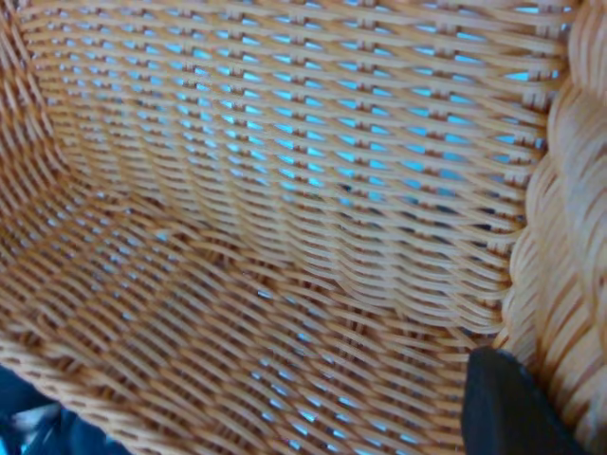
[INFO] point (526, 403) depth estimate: 0.100 m
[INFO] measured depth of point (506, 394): 0.102 m
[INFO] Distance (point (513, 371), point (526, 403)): 0.012 m
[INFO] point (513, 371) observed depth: 0.111 m
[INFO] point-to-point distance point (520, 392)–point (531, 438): 0.014 m
